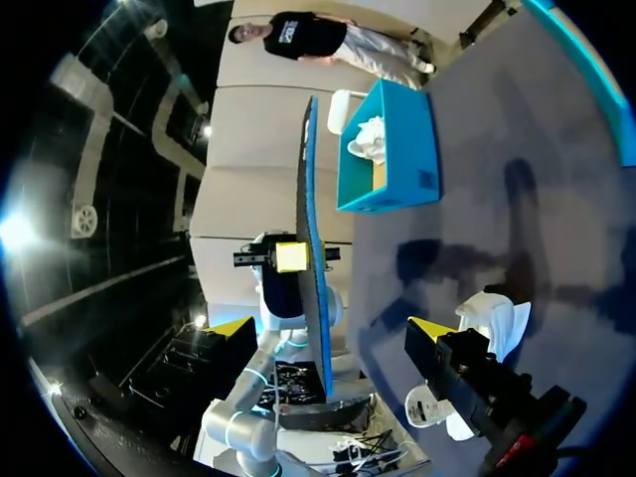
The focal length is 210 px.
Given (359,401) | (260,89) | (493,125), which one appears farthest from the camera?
(359,401)

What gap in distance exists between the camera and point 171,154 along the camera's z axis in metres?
3.385

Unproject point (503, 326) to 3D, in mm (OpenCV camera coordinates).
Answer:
(220, 105, 185)

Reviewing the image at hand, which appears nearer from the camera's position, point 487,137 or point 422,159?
point 487,137

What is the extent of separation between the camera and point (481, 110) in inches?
10.22

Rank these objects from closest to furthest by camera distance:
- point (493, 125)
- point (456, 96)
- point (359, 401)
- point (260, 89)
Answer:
point (493, 125)
point (456, 96)
point (260, 89)
point (359, 401)

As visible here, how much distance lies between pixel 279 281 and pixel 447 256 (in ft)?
1.103

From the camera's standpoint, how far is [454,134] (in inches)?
13.64

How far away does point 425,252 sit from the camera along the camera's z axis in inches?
18.33

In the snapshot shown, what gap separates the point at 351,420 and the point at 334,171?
3.265 m

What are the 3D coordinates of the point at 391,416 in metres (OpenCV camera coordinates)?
(0.645, 1.877, 1.635)

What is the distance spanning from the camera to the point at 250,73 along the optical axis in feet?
4.332

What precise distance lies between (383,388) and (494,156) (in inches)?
28.88

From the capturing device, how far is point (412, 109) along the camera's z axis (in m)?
0.395

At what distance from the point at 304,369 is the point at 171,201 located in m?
4.676

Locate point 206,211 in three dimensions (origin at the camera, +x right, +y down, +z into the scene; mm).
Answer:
(-1064, -283, 1532)

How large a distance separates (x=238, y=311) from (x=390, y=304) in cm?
180.6

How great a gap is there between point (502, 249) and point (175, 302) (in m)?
6.121

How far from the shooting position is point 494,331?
18.3cm

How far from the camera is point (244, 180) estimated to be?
1687 mm

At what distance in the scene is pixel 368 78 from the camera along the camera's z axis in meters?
1.513

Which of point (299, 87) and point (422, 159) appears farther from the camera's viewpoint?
point (299, 87)

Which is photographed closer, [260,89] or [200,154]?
[260,89]
